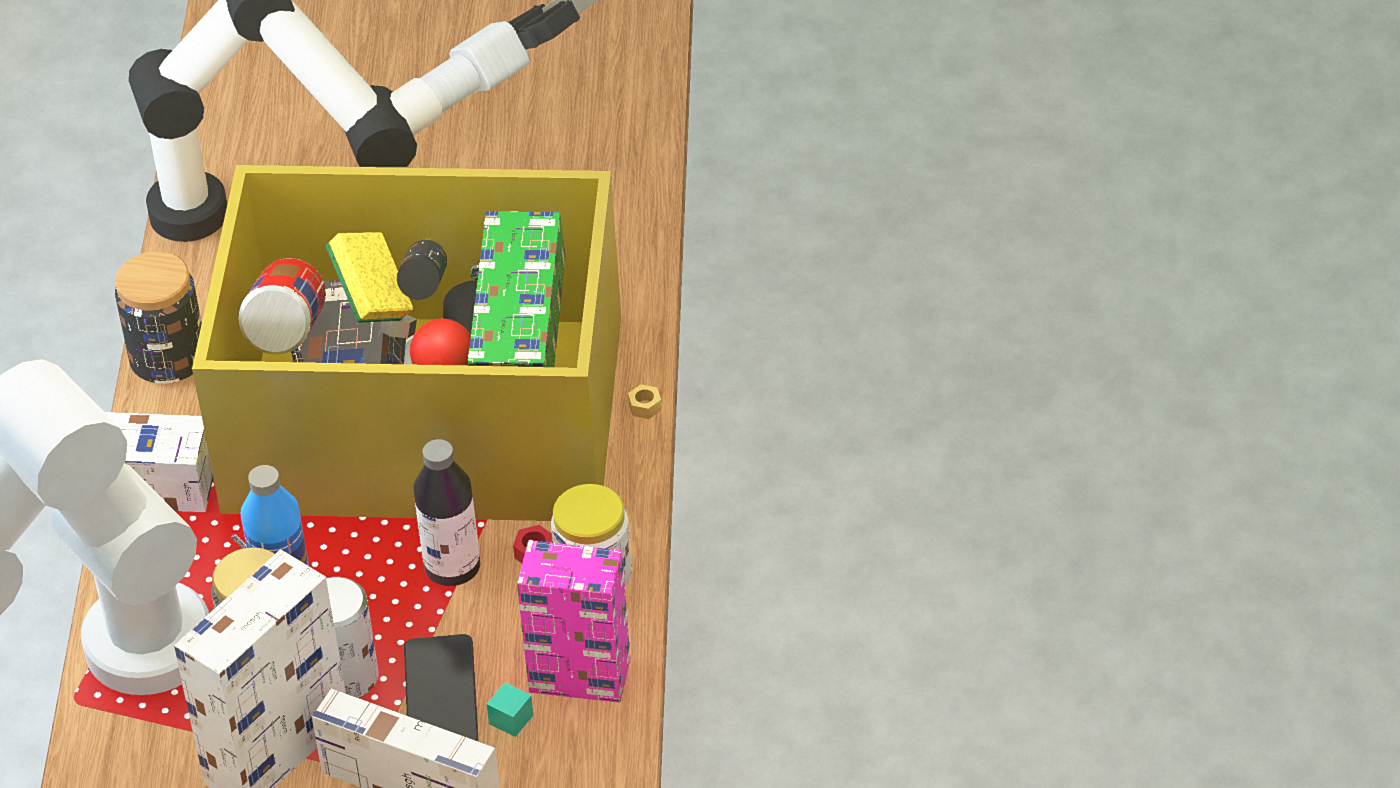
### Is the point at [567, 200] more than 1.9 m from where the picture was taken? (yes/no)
Yes

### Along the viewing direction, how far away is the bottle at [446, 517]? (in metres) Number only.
3.68

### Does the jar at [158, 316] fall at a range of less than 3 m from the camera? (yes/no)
No

